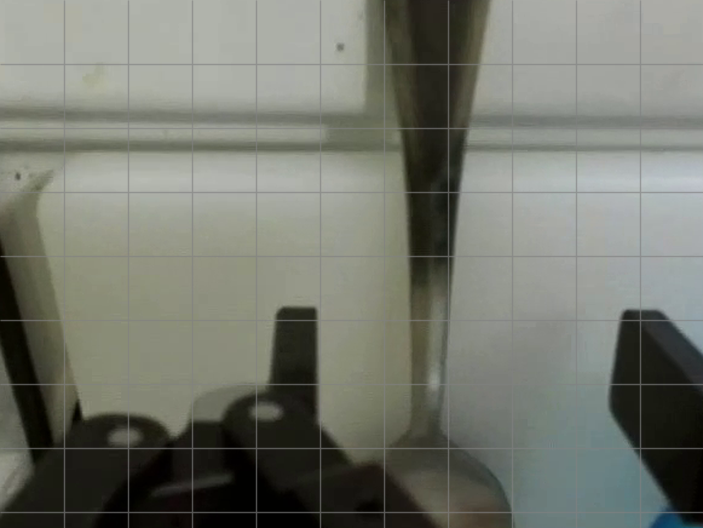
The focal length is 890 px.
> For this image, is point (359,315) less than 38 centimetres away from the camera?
yes
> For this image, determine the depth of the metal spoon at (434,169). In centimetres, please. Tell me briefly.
Around 16.5 centimetres.
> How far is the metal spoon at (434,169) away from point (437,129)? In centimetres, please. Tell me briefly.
0.8 centimetres or so.
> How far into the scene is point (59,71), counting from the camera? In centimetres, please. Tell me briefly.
16.6 centimetres, roughly.
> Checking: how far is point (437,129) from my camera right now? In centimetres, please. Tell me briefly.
16.2 centimetres, roughly.
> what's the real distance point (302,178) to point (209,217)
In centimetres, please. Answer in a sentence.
I'd say 2.0 centimetres.
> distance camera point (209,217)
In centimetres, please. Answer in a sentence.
It's 17.6 centimetres away.
